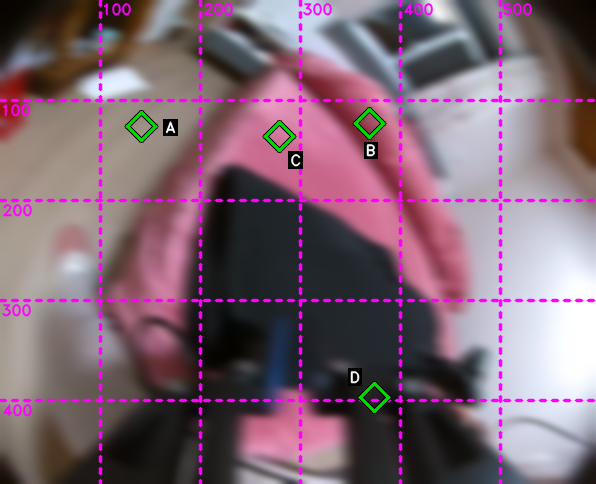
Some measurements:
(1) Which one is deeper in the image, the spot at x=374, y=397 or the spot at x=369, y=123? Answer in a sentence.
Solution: In this photo, of the spot at x=369, y=123 and the spot at x=374, y=397, the more distant one is the spot at x=369, y=123.
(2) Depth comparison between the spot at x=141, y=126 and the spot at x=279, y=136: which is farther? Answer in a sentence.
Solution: Between the spot at x=141, y=126 and the spot at x=279, y=136, the greater distance from the camera belongs to the spot at x=141, y=126.
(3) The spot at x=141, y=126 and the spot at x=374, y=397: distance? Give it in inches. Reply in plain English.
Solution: Straight-line distance, the spot at x=141, y=126 to the spot at x=374, y=397: 38.7 inches.
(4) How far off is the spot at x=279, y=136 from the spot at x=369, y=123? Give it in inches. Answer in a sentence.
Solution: The straight-line distance between the spot at x=369, y=123 and the spot at x=279, y=136 is 18.5 inches.
